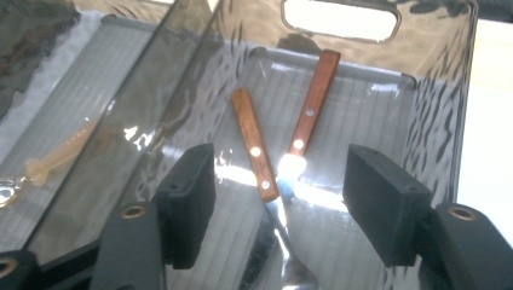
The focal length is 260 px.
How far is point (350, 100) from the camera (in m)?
0.224
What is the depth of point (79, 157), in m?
0.148
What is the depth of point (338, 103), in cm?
22.4
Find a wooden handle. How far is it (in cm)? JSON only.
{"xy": [241, 97], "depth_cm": 22.0}
